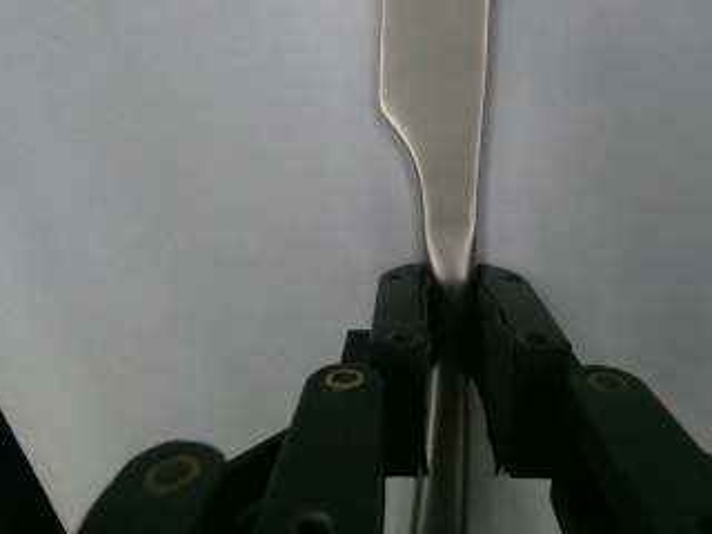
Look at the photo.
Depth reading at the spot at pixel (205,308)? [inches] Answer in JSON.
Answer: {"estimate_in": 4}
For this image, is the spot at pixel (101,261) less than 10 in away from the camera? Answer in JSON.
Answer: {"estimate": true}
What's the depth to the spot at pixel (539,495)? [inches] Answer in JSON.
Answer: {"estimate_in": 4}
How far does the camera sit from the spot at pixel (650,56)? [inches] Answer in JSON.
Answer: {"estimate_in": 4}
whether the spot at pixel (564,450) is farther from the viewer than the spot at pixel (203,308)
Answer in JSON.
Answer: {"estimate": false}
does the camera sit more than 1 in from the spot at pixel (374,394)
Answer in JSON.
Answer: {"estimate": true}
